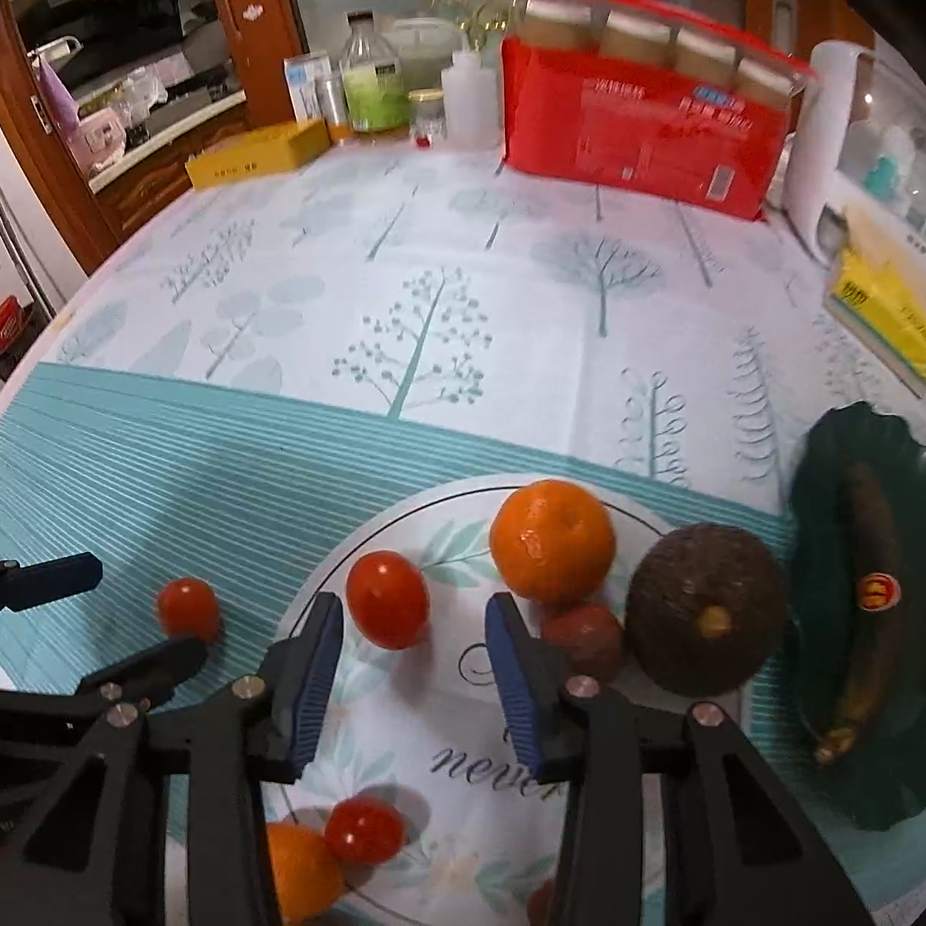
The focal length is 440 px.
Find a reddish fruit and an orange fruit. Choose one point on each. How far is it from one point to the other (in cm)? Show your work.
Reddish fruit: pixel (385, 590), depth ≈ 14.1 cm
Orange fruit: pixel (552, 535), depth ≈ 13.6 cm
Gap in the image plane ≈ 5.7 cm
Depth gap = 14.1 − 13.6 = 0.5 cm
Total distance = √(gap in the image plane² + depth gap²) = √(5.7² + 0.5²) = 5.7 cm
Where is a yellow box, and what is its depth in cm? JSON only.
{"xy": [275, 149], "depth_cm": 37.9}
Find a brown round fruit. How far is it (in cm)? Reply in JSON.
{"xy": [706, 602], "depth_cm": 9.1}
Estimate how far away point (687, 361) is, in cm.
20.5
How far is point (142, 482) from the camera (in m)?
0.210
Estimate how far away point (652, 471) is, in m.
0.178
